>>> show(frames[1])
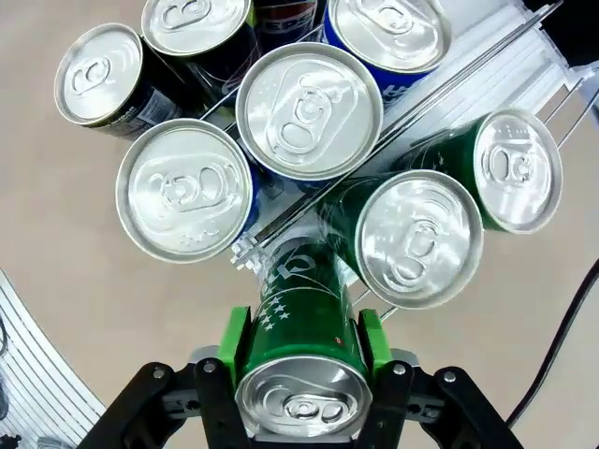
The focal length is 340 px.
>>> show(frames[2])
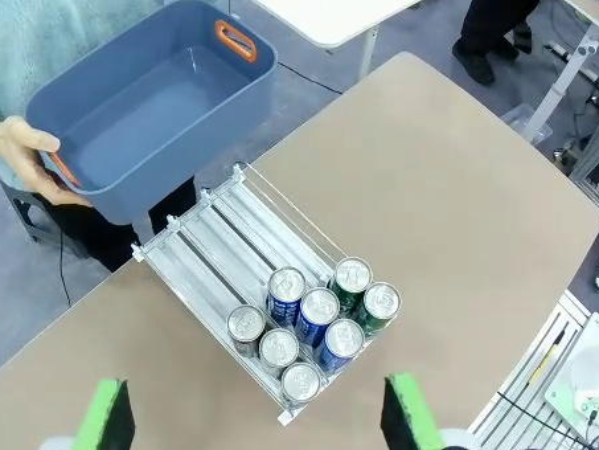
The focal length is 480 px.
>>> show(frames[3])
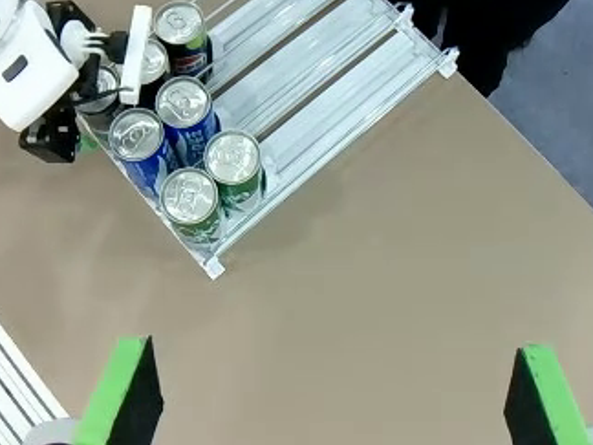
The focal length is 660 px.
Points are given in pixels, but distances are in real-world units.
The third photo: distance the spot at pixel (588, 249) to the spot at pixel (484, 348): 17.4 centimetres.
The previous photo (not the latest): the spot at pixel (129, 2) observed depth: 62.5 centimetres.
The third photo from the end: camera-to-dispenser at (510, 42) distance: 24.0 centimetres.
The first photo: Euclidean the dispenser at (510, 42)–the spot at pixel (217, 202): 31.6 centimetres.
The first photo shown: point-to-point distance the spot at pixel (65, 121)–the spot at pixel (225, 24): 22.0 centimetres.
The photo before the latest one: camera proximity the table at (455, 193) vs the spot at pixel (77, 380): The spot at pixel (77, 380).
